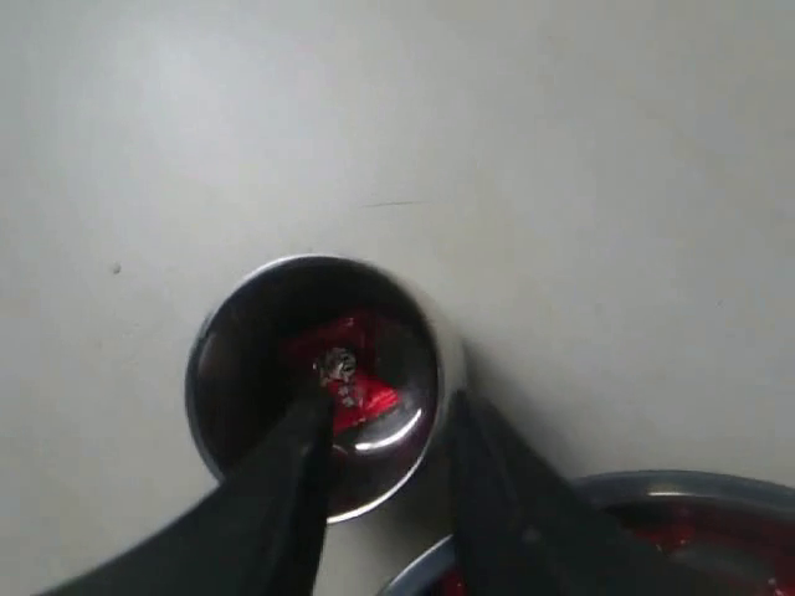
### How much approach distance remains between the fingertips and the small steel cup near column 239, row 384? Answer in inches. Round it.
Around 2 in to go.

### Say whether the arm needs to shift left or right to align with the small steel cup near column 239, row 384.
Left, that's it.

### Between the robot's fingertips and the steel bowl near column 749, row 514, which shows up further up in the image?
In the image, the robot's fingertips appear further up.

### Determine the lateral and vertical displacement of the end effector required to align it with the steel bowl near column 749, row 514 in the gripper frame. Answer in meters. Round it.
Move 0.10 m to the right and 0.05 m down.

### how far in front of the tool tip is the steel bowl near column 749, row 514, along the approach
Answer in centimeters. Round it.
Roughly 3 cm.

